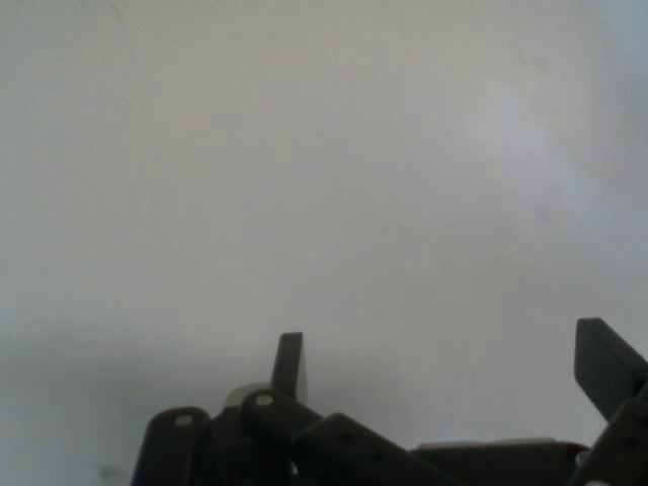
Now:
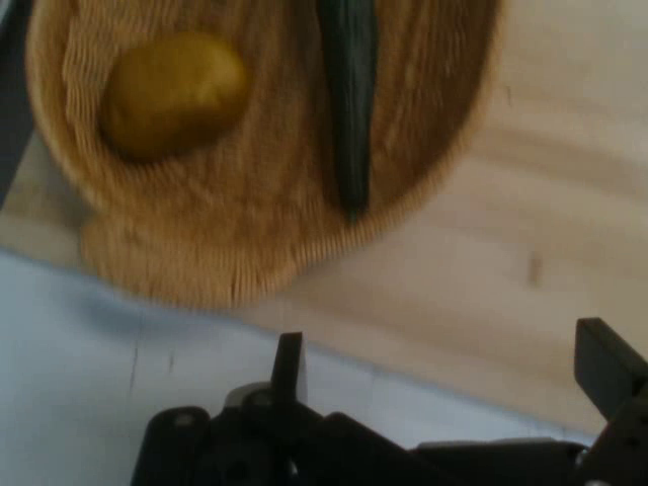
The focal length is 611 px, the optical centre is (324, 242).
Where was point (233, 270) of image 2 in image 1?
out of view
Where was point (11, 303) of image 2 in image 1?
out of view
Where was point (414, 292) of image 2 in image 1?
out of view
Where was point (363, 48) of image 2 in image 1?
out of view
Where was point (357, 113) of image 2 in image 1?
out of view
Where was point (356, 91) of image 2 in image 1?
out of view
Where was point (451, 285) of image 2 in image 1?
out of view
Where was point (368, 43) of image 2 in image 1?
out of view
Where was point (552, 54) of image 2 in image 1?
out of view
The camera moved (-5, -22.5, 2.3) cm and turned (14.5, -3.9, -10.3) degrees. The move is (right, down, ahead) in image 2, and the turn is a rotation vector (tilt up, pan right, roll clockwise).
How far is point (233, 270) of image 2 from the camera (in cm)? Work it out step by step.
In image 1: out of view, so can't triangulate
Estimated depth: about 33.9 cm
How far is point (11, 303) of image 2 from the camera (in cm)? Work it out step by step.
In image 1: out of view, so can't triangulate
Estimated depth: about 37.9 cm
